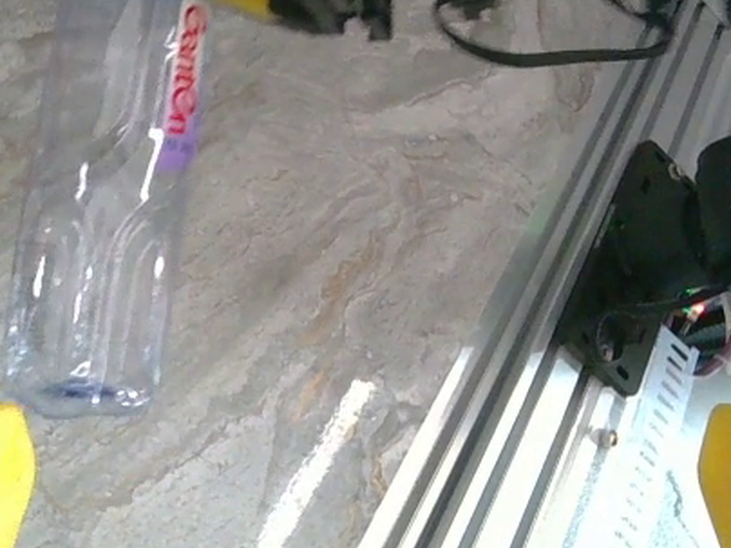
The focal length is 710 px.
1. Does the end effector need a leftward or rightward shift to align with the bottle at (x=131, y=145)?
Left
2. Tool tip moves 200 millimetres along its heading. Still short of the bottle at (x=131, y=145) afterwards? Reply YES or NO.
NO
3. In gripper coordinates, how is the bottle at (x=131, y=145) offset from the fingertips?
80 millimetres to the left, 24 millimetres down and 157 millimetres forward
